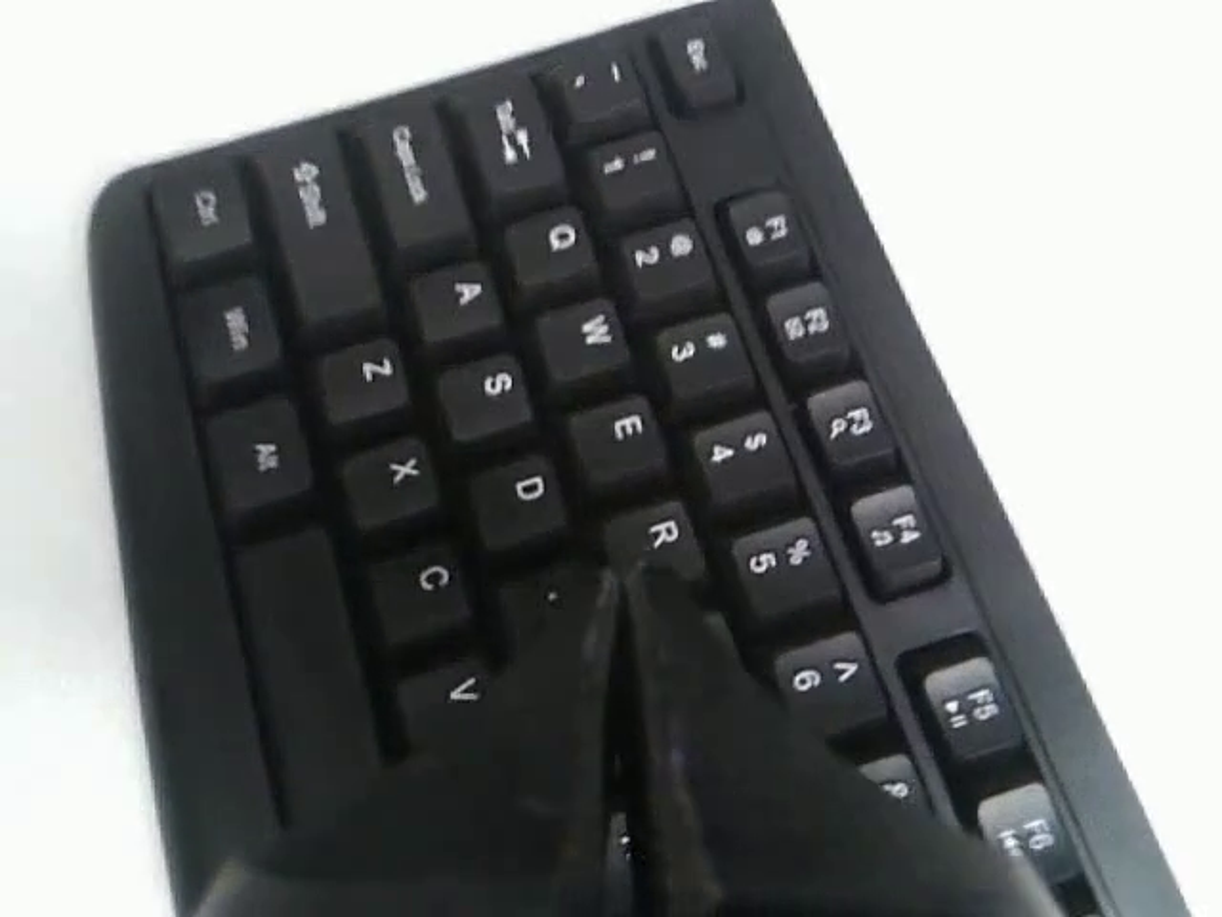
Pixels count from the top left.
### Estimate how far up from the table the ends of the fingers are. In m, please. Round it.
0.04m.

